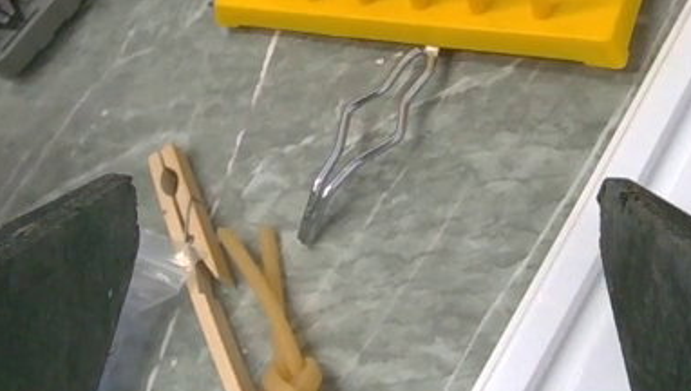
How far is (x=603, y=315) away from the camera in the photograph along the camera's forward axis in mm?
296

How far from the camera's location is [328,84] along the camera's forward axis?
0.41 metres

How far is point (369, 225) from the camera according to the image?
1.211 ft

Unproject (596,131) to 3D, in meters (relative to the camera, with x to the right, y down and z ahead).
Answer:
(0.112, -0.029, 0.343)

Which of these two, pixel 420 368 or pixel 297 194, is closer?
pixel 420 368

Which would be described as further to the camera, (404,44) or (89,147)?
(89,147)

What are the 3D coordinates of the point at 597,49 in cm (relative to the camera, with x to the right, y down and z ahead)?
(11.1, -6.4, 33.3)

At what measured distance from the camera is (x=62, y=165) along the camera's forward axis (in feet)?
1.53

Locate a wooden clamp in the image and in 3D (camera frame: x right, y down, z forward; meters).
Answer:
(201, 263), at (-0.067, 0.031, 0.384)

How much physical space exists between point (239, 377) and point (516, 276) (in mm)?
126

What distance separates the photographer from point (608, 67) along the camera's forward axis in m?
0.35

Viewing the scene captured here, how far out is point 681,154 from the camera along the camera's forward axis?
31.0 cm

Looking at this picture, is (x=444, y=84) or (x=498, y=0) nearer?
(x=498, y=0)

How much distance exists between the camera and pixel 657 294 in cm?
11.5

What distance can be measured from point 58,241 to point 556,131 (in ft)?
0.89

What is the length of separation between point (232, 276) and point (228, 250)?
1.4cm

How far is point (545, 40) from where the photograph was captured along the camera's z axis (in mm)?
345

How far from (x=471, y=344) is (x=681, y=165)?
0.365 feet
